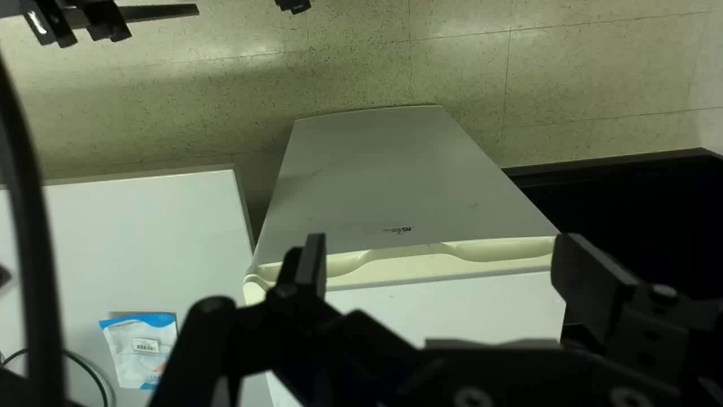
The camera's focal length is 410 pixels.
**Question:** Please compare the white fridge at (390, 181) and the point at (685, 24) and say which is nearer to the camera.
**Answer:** The white fridge at (390, 181).

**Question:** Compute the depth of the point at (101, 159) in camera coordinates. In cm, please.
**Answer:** About 140.0 cm.

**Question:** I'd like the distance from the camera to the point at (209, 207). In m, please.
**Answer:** About 0.686 m.

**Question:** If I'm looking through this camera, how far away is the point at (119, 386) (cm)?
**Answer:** About 85.2 cm.

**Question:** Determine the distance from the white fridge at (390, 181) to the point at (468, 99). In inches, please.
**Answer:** About 27.5 in.

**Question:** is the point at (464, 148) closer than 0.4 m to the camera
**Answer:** Nope.

